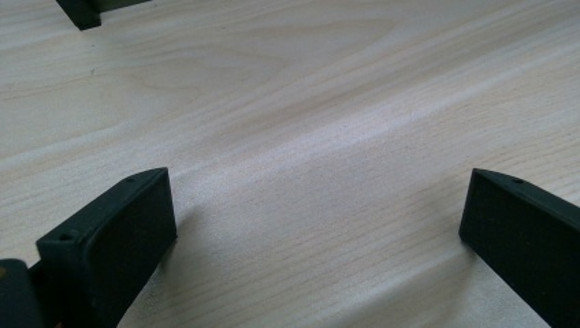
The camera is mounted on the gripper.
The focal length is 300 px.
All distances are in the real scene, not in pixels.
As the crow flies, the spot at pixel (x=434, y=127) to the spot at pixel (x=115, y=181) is 15.1 cm.
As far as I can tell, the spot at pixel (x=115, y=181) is 13.1 cm from the camera.
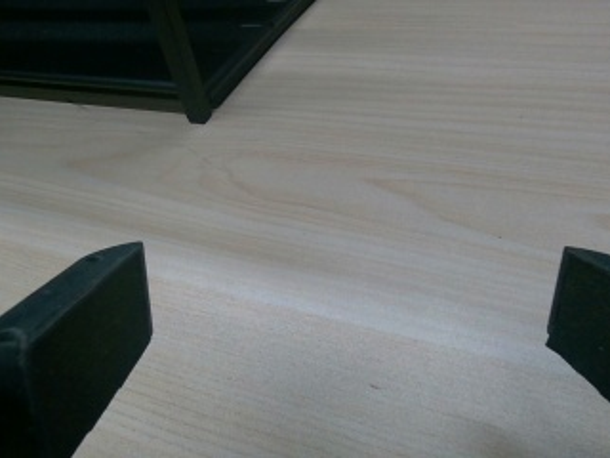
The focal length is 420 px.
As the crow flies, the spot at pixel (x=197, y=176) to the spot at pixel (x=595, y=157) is 24.4 cm.
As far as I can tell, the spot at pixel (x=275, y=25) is 39.3 cm from the camera.
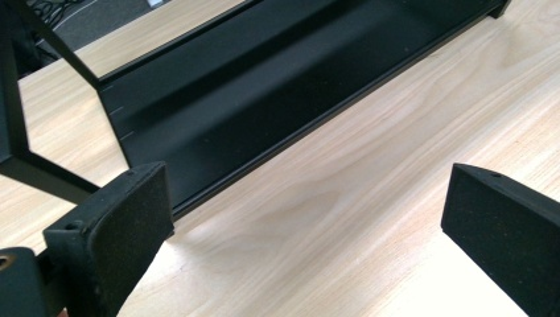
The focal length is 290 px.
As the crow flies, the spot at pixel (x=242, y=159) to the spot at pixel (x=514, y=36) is 33.1 cm.
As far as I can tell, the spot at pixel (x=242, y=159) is 28.3 cm from the camera.
